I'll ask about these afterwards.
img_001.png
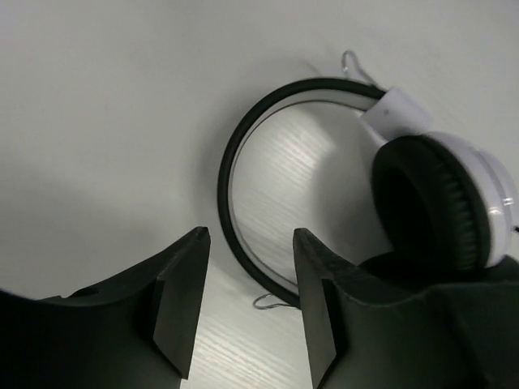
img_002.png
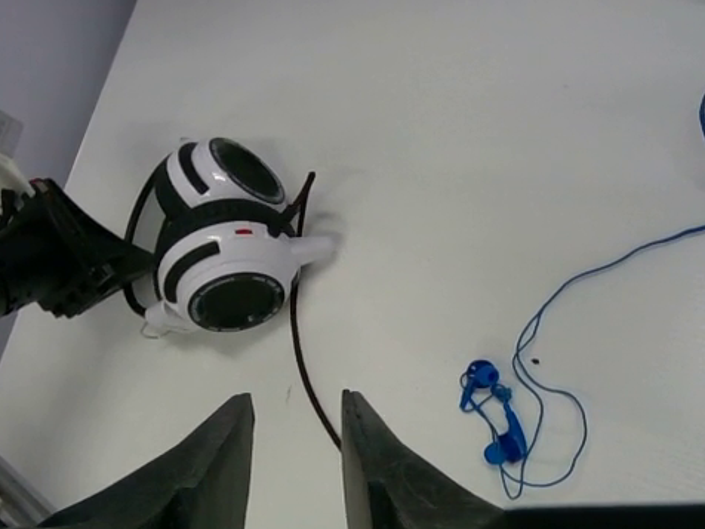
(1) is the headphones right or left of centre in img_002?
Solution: Left
